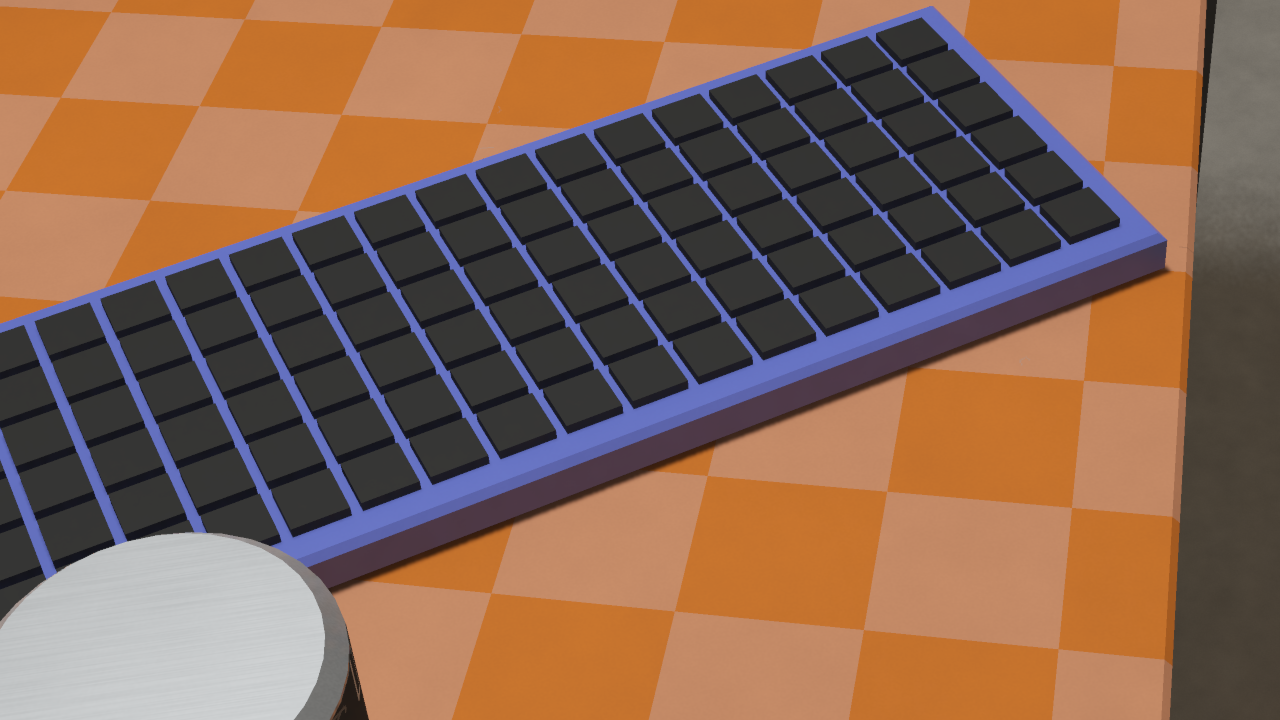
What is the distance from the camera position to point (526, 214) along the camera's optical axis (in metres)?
0.705

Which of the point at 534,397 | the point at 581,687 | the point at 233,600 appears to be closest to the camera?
the point at 233,600

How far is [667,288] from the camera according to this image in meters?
0.681

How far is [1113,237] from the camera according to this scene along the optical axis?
26.90 inches

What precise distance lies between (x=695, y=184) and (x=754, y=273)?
0.142ft

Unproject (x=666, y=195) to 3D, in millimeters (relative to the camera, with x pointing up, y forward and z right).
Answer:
(47, 707, 8)

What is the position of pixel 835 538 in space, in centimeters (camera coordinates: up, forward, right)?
(-4.5, 62.8, 5.0)

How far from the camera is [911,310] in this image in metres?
0.668

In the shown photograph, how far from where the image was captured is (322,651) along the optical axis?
46.8 centimetres

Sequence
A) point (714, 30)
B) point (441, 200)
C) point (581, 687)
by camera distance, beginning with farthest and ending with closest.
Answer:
point (714, 30), point (441, 200), point (581, 687)

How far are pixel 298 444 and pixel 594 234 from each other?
11.0 cm

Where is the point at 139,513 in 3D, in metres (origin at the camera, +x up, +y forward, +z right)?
(-0.039, 0.630, -0.128)

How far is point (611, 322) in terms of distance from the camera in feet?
2.195

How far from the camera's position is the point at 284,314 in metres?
0.682

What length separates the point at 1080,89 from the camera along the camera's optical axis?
2.480ft

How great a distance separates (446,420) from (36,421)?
0.362 feet

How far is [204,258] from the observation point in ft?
2.318

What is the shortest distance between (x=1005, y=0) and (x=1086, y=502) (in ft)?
0.728

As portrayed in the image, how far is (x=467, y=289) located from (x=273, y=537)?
103mm

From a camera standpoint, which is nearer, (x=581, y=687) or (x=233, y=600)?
(x=233, y=600)

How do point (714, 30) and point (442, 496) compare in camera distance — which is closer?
point (442, 496)

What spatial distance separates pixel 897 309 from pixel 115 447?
21.1 cm
